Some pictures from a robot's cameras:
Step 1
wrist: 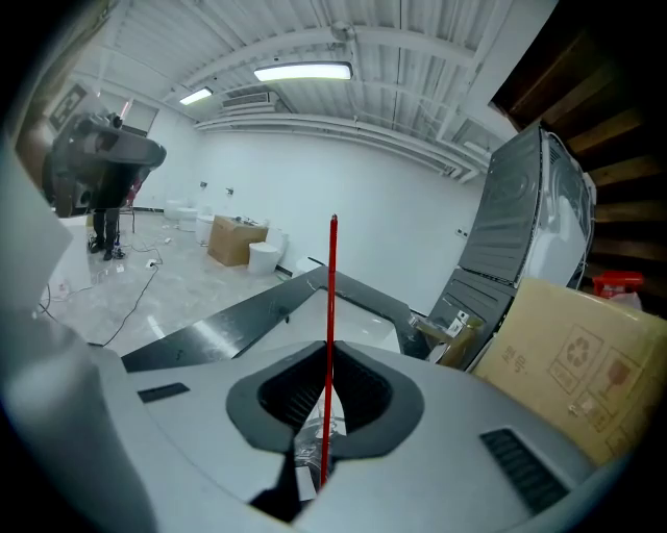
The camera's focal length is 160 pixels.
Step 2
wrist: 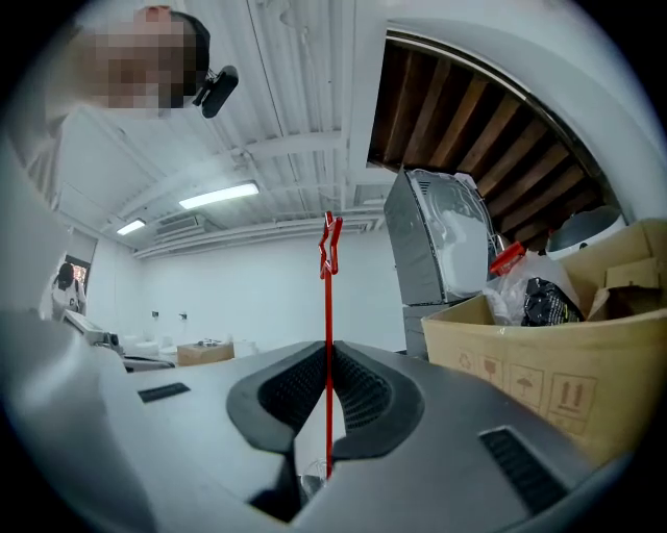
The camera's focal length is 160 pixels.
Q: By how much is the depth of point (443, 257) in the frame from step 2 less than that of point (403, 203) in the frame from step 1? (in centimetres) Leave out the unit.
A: 151
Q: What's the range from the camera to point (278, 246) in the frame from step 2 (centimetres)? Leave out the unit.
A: 287
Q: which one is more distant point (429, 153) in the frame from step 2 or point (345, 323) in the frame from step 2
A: point (345, 323) in the frame from step 2
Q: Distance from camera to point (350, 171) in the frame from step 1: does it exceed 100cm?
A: Yes
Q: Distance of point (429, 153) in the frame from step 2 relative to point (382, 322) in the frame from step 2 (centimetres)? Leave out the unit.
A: 243
